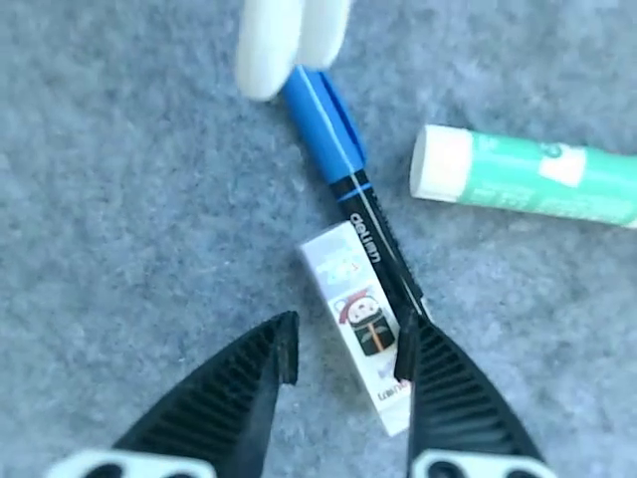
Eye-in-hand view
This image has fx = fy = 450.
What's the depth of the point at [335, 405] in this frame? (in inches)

5.6 in

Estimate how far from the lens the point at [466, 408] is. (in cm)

9.0 cm

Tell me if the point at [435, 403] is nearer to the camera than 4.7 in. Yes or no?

yes

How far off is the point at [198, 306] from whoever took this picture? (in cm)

13.9 cm

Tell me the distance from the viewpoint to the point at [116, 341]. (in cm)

14.0 cm

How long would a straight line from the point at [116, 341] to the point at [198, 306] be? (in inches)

1.1 in

